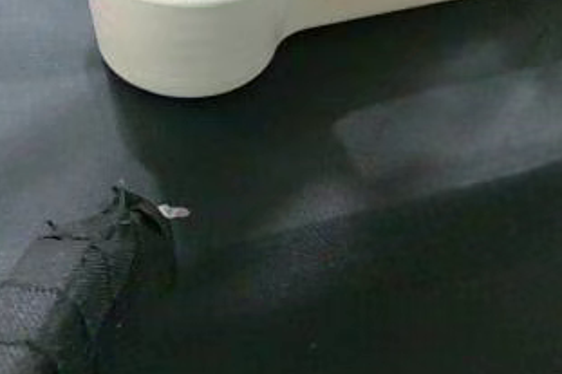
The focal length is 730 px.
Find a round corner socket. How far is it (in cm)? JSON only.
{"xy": [188, 46], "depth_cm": 18.3}
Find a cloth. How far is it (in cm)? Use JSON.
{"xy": [409, 257], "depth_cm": 19.8}
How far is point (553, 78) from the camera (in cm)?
23.3
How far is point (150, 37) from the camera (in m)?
0.180
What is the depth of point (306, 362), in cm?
20.2
